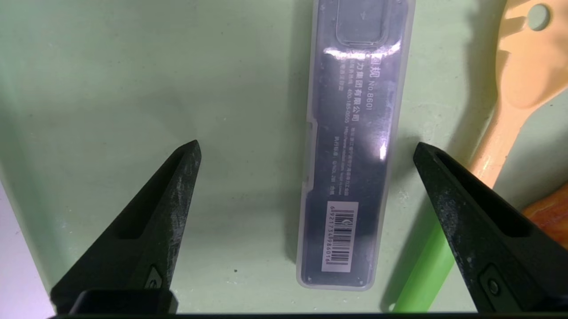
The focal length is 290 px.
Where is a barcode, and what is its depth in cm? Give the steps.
Location: (340, 237)
Opposite edges: (325, 235), (354, 238)
Size in the image = √((354 - 325)² + (238 - 235)²) = 29 px
Real size ≈ 1.3 cm
Distance = focal length · real size / size in the image = 290 · 1.3 / 29 = 13.0 cm
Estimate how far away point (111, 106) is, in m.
0.125
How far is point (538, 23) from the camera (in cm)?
10.7
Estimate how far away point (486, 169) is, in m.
0.117
